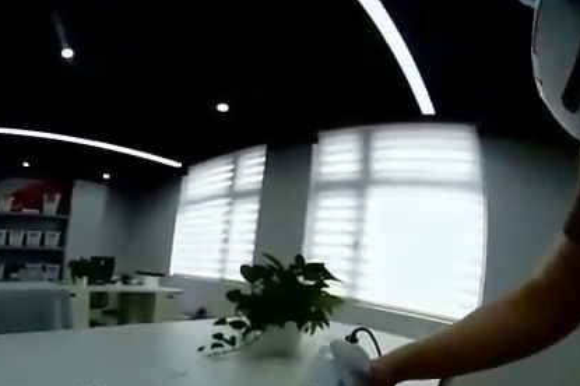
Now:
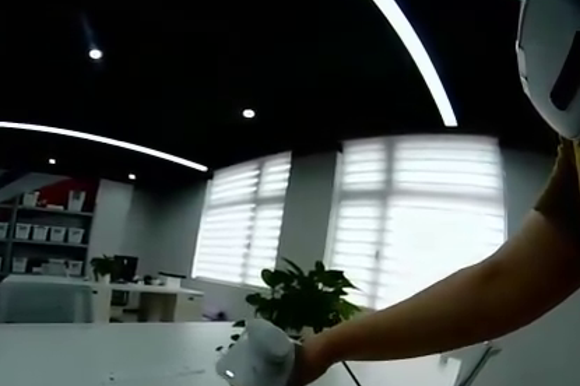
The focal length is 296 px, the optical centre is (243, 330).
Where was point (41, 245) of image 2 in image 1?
[17, 250]
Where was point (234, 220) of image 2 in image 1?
[210, 215]
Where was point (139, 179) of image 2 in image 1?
[113, 179]
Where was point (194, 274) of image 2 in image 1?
[172, 272]
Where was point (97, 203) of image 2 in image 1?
[72, 205]
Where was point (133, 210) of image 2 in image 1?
[108, 210]
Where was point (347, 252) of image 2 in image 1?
[325, 243]
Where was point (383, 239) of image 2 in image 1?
[362, 229]
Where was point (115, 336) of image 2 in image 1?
[98, 342]
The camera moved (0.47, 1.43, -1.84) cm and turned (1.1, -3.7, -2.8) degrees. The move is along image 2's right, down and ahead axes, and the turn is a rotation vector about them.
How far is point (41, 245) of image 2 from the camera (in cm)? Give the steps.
Match in image 1: (17, 250)
Lens distortion: too large to triangulate
Depth by eye ≈ 366.0 cm
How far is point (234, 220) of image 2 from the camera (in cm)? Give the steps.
Match in image 1: (210, 215)
Lens distortion: too large to triangulate
Depth by eye ≈ 390.6 cm
